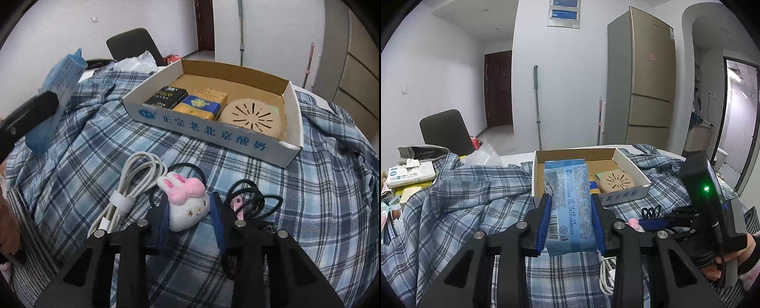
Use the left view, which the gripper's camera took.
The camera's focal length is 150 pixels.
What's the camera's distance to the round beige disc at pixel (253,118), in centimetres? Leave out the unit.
16.7
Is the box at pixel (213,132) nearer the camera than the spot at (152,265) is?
No
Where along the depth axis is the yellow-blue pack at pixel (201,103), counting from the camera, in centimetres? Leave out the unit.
19.4
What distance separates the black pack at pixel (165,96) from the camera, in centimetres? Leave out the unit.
21.2
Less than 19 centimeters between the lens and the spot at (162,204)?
Yes
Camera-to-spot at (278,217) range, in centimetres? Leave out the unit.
11.3
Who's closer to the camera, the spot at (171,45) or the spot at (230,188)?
spot at (230,188)
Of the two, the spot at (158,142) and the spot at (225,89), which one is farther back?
spot at (225,89)
